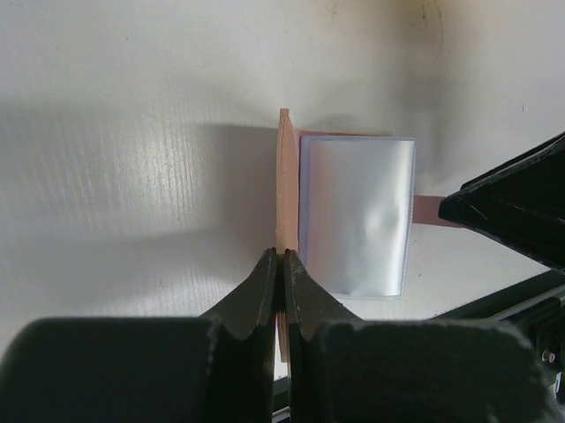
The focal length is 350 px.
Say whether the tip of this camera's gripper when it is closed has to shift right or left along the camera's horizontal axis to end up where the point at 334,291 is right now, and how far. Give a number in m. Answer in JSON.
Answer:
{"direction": "right", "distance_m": 0.036}

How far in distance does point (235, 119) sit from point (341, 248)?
0.095 meters

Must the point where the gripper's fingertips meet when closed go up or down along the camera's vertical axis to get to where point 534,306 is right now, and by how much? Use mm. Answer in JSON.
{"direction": "down", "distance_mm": 79}

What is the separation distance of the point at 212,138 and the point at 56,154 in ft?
0.238

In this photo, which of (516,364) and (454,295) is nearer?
(516,364)

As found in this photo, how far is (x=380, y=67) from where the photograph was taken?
0.749ft

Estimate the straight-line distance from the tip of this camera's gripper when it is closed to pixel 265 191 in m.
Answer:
0.063

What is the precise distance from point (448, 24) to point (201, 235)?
239mm

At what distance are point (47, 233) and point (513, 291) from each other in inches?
15.70

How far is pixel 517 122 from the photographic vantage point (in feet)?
1.001

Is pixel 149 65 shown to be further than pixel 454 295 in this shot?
No

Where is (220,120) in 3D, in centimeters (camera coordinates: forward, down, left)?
(18.6, -5.2, 3.1)

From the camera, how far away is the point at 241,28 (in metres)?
0.184

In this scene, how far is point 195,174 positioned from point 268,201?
4.6cm

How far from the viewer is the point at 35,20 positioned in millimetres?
144

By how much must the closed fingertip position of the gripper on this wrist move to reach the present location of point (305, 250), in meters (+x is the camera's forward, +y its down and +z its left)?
(0.057, 0.003, -0.019)

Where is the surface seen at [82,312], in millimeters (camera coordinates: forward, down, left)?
(168, 47, 95)

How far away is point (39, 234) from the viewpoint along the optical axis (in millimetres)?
156

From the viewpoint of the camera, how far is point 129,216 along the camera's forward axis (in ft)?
0.564

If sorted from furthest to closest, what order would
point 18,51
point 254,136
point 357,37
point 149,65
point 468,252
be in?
point 468,252
point 357,37
point 254,136
point 149,65
point 18,51

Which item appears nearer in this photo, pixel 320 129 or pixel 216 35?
pixel 216 35

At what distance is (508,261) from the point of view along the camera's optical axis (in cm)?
32.6

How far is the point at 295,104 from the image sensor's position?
20.4cm

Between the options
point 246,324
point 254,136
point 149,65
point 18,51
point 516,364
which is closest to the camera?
point 516,364

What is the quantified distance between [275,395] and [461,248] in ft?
0.626

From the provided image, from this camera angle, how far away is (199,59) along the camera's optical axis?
177mm

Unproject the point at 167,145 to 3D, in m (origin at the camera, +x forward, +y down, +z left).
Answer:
(0.176, -0.036, 0.056)
